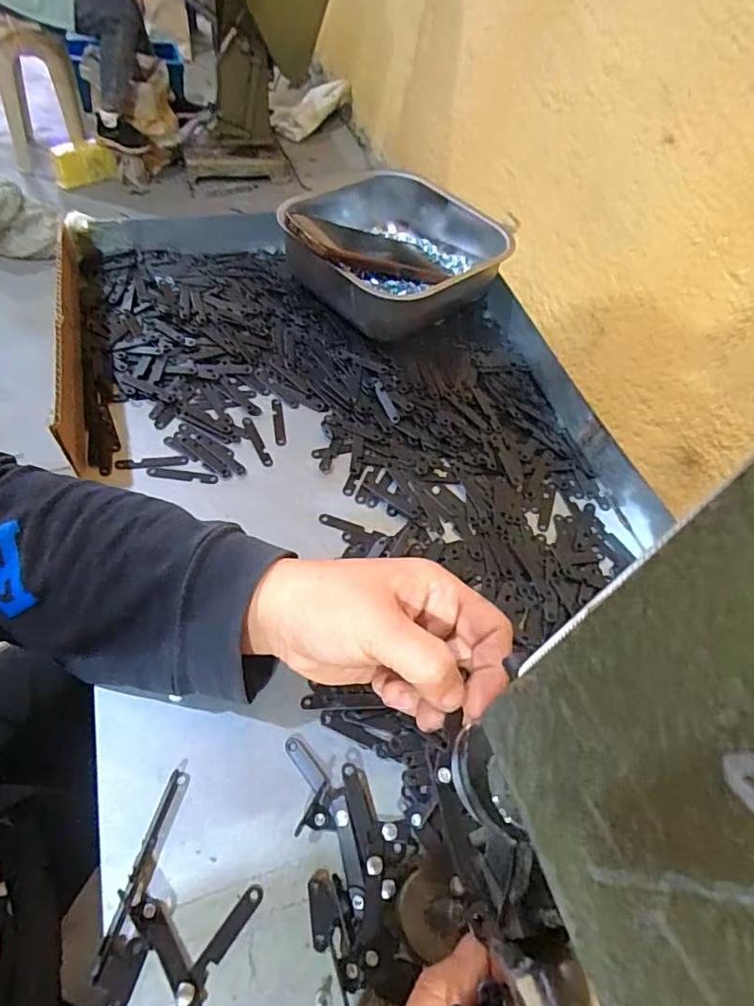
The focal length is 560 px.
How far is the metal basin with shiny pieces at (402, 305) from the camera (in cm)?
53.7
